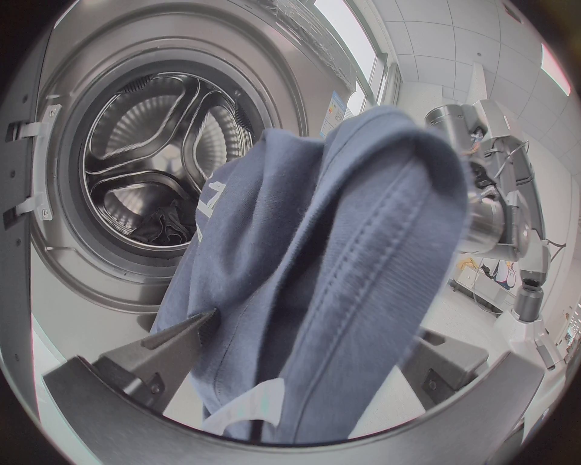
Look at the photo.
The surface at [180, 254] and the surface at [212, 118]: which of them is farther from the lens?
the surface at [212, 118]
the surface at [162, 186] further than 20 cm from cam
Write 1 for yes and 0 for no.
1
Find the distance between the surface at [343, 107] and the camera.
about 30.0 cm
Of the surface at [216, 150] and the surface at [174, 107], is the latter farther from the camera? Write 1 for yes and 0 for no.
0
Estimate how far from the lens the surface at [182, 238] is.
about 28.0 cm
